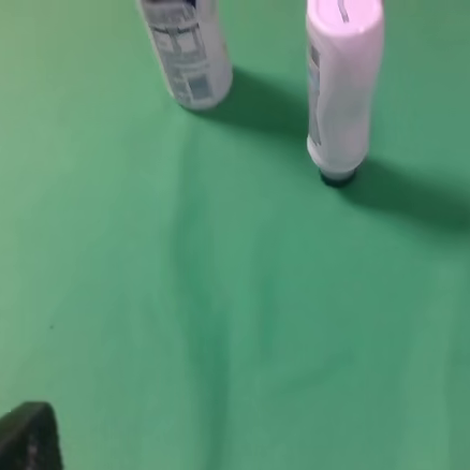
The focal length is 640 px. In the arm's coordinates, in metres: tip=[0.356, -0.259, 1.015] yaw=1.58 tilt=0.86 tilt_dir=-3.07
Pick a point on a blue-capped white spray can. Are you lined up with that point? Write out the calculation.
Blue-capped white spray can: at (186, 50)
Spot straight below the gripper: below the image
Error right in the image ≈ -0.076 m
Error up in the image ≈ 0.275 m
Image right, in the arm's axes = (cos(yaw), sin(yaw)) = (cos(1.58), sin(1.58)) = (-0.009, 1.000)
Image up, in the arm's axes = (-sin(yaw), cos(yaw)) = (-1.000, -0.009)
Move = error right * image right + error up * image up = -0.076 * (-0.009, 1.000) + 0.275 * (-1.000, -0.009) = (-0.274, -0.078) m
Goal = tip + move = (0.356, -0.259) + (-0.274, -0.078) = (0.082, -0.337) m
Distance to move = sqrt((-0.274)^2 + (-0.078)^2) = 0.285 m
Lined up (within 0.02 m)? 0.285 >= 0.02, so no
